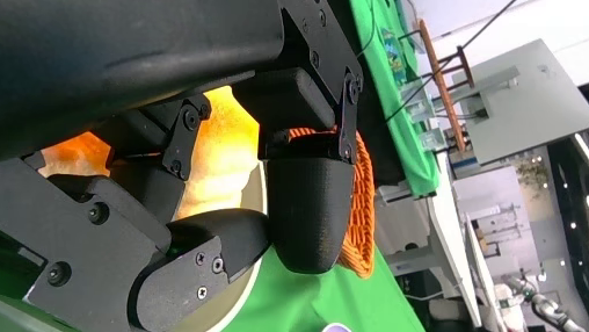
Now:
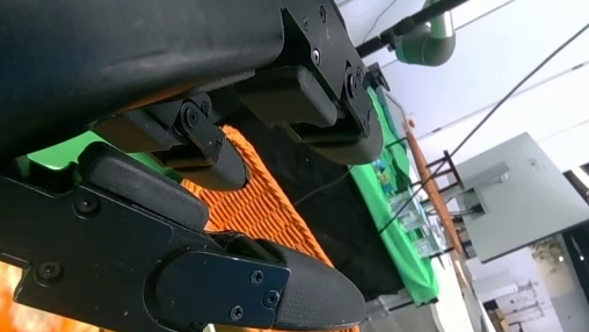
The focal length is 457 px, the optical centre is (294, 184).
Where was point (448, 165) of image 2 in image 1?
[459, 60]
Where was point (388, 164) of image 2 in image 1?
[400, 54]
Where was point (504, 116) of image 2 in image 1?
[518, 24]
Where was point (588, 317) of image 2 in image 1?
[562, 241]
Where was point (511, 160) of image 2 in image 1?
[522, 65]
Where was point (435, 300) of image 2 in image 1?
[433, 193]
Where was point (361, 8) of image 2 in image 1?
out of view
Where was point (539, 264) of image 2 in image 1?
[524, 189]
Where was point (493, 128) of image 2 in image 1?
[504, 36]
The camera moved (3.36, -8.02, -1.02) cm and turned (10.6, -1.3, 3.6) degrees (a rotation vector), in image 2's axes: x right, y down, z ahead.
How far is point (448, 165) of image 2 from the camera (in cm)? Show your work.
Same point in image 1: (459, 60)
Lens distortion: small
Without the rotation = (459, 60) rotated by (-10.6, 1.3, -3.6) degrees = (460, 137)
Shift in y = 137 - 165 = -28 px
Pixels from centre = 137 - 184 = -47 px
Depth = (focal length · move down - pixels from centre · move ahead) / shift = (457 · (-8.02) - (-47) · (-1.02)) / (-28) = (-3665.14 - 47.94) / (-28) = -3713.08 / (-28) = 132.6 cm
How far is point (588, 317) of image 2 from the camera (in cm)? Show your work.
Same point in image 1: (562, 241)
Lens distortion: small
Without the rotation = (562, 241) rotated by (-10.6, 1.3, -3.6) degrees = (593, 313)
Shift in x = 593 - 588 = 5 px, too small to triangulate
Depth ≈ 478.8 cm
